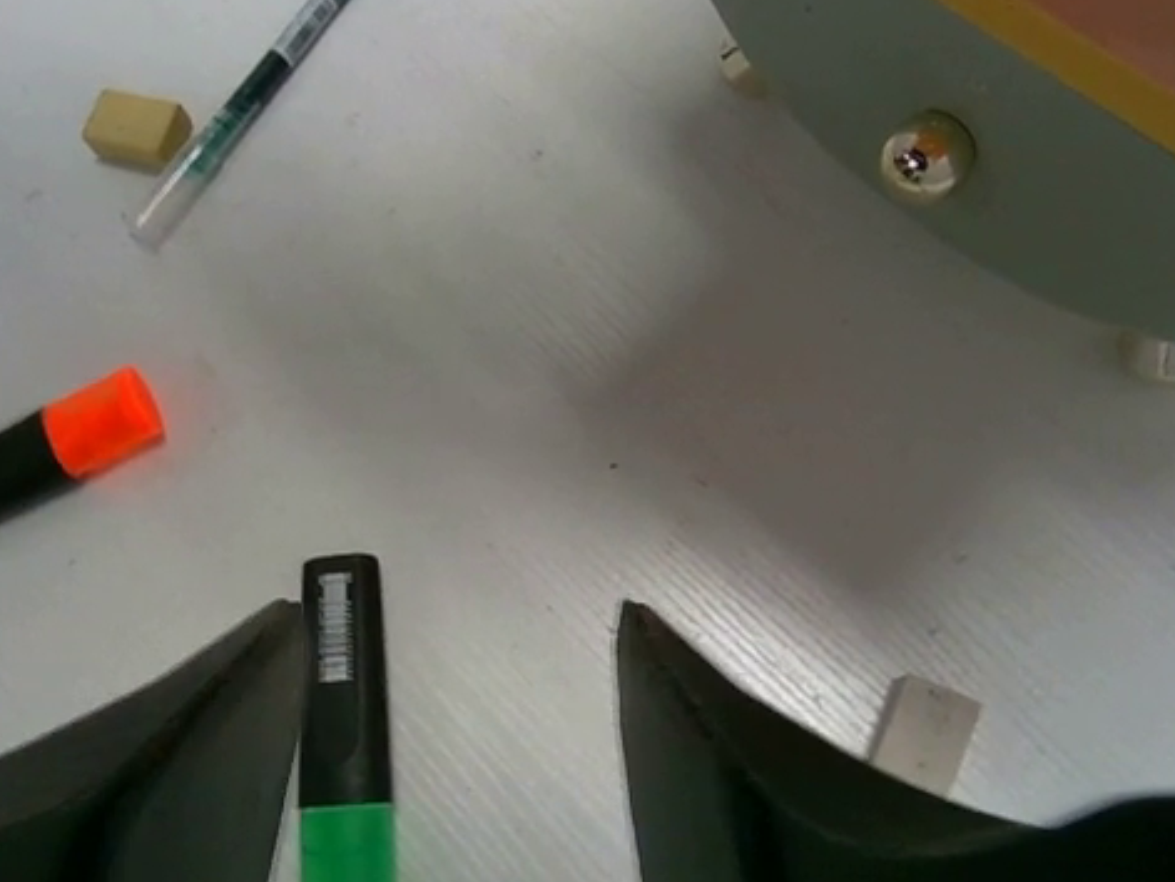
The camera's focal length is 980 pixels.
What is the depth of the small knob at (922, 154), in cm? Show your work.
Physical span: about 2.0 cm
Endpoints: (898, 130), (954, 186)
Span in pixels = sqrt((954 - 898)^2 + (186 - 130)^2) = 79 px
Distance from the camera = focal length * physical span / span in pixels = 980 * 2.0 / 79 = 24.8 cm
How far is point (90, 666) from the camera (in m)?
0.307
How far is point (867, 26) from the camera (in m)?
0.240
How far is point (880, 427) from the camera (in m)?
0.290
